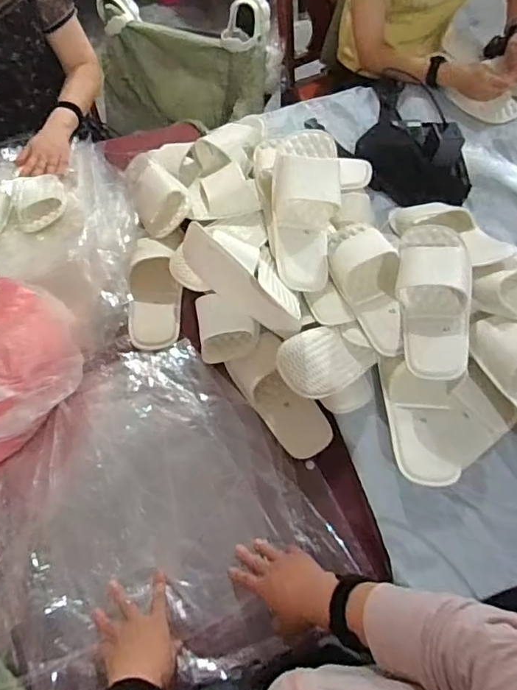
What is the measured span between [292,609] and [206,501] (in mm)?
192

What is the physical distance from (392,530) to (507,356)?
283mm

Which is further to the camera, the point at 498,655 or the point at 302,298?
the point at 302,298

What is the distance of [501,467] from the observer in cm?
76.8

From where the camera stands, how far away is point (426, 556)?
28.55 inches

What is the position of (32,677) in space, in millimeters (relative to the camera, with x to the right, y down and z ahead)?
(-267, 384, 636)

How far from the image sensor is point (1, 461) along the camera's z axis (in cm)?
74.5

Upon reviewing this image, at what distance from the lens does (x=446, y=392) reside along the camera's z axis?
0.785 m

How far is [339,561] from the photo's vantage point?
0.712 metres

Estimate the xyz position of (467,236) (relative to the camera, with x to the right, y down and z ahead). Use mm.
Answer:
(332, -178, 833)

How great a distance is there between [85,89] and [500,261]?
2.947 feet

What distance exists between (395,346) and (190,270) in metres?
0.334

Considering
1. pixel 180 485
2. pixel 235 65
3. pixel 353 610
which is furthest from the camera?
pixel 235 65

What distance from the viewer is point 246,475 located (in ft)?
2.491

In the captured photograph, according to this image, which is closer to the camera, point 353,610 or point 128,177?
point 353,610

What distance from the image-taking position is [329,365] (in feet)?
2.513

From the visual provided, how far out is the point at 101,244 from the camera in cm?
88.1

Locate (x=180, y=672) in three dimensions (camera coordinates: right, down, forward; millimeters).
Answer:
(-96, 385, 660)

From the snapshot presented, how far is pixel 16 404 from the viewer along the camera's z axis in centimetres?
64.7

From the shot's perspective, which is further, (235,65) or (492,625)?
(235,65)

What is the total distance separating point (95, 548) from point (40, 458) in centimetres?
15.2

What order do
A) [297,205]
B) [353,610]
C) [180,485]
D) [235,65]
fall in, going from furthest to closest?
[235,65] > [297,205] > [180,485] > [353,610]

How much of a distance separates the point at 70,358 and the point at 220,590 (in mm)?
368
